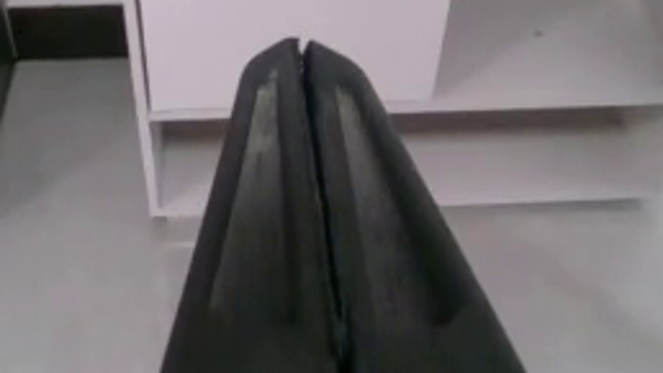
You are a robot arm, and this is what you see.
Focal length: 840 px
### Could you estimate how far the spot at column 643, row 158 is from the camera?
79.8 cm

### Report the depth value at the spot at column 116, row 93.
90.0 cm

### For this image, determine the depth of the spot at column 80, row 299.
71.5 cm

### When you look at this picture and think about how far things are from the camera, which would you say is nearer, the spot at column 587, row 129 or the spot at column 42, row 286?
the spot at column 42, row 286

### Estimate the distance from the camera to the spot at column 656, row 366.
73.0 cm

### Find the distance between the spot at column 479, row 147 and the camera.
81.7 cm

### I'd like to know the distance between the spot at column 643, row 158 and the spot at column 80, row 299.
52.5 cm

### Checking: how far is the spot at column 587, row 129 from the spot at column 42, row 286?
53.2 cm

